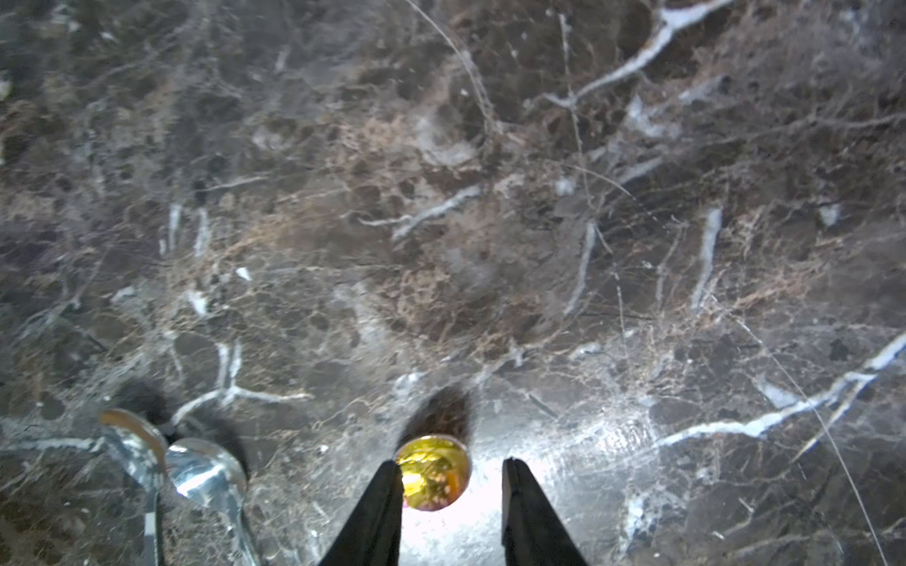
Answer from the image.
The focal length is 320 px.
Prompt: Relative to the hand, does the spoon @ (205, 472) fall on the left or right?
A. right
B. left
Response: B

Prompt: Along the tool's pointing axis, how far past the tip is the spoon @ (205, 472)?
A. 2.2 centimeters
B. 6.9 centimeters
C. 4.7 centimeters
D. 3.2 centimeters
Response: C

